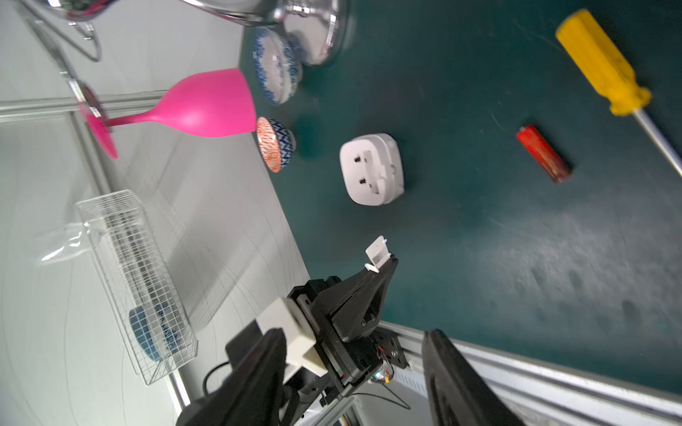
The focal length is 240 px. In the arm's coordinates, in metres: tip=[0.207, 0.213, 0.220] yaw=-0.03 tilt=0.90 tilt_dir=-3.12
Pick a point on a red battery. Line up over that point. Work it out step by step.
Red battery: pixel (557, 169)
Where the gripper would land: (539, 193)
Gap right in the picture ~ 0.007 m
Gap up in the picture ~ 0.025 m
Picture right, in the arm's axes = (cos(yaw), sin(yaw)) = (cos(-0.03), sin(-0.03)) = (1.000, -0.030)
Picture up, in the arm's axes = (-sin(yaw), cos(yaw)) = (0.030, 1.000)
Move = gap right * picture right + gap up * picture up = 0.007 * (1.000, -0.030) + 0.025 * (0.030, 1.000) = (0.008, 0.025) m
Goal = tip + move = (0.207, 0.213) + (0.008, 0.025) = (0.215, 0.238) m
Distance to move = sqrt(0.008**2 + 0.025**2) = 0.026 m
Lined up before the move (within 0.02 m)? 0.026 >= 0.02, so no
